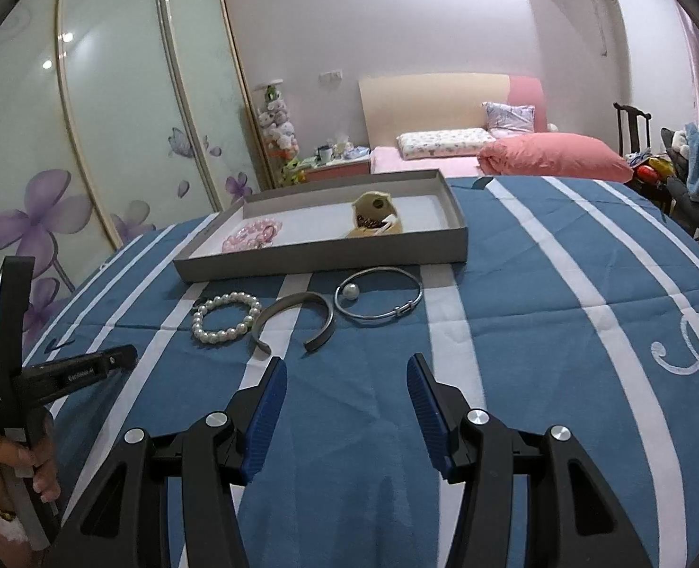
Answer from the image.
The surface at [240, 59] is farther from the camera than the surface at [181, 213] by 0.4 m.
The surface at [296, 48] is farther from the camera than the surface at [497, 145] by 0.6 m.
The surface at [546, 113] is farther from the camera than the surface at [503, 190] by 1.3 m.
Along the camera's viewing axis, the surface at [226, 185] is 1.7 m out.
